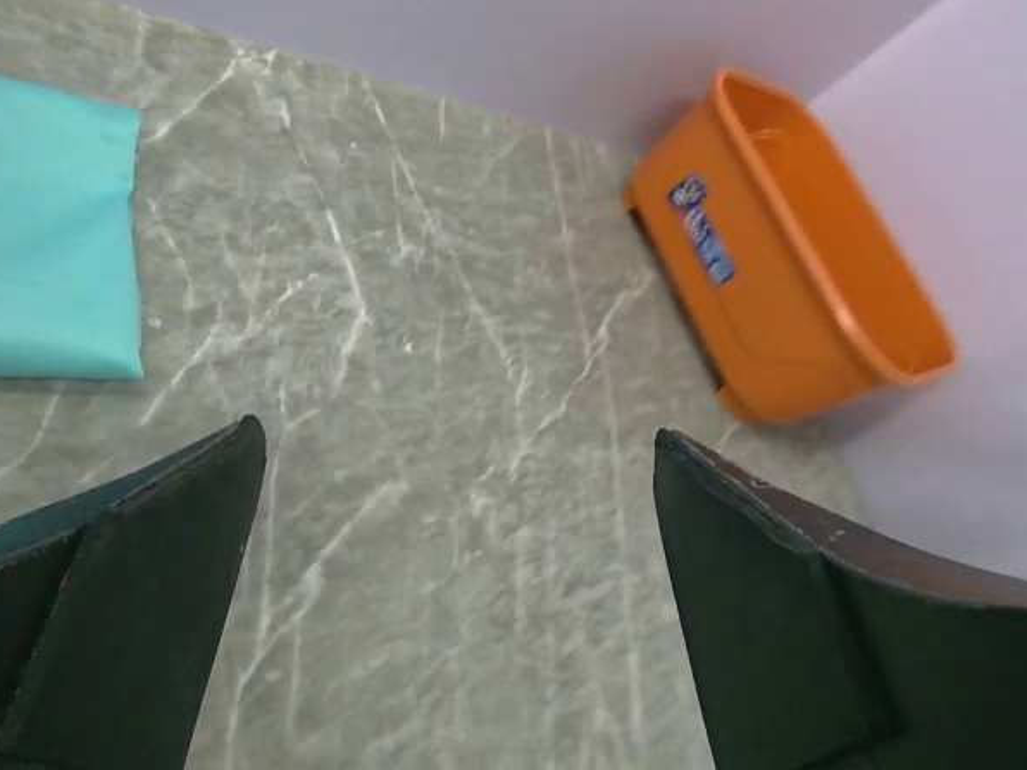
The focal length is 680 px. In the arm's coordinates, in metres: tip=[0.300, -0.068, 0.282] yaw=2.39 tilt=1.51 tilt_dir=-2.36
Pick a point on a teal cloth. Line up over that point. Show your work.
Teal cloth: at (35, 274)
Spot straight below the gripper: (171, 654)
Offset right in the image ≈ -0.122 m
Offset up in the image ≈ 0.165 m
Image right, in the arm's axes = (cos(yaw), sin(yaw)) = (cos(2.39), sin(2.39)) = (-0.731, 0.683)
Image up, in the arm's axes = (-sin(yaw), cos(yaw)) = (-0.683, -0.731)
Move = offset right * image right + offset up * image up = -0.122 * (-0.731, 0.683) + 0.165 * (-0.683, -0.731) = (-0.024, -0.204) m
Goal = tip + move = (0.300, -0.068) + (-0.024, -0.204) = (0.276, -0.272) m
Length of the move = sqrt((-0.024)^2 + (-0.204)^2) = 0.205 m
Lined up before the move (within 0.02 m)? 0.205 >= 0.02, so no
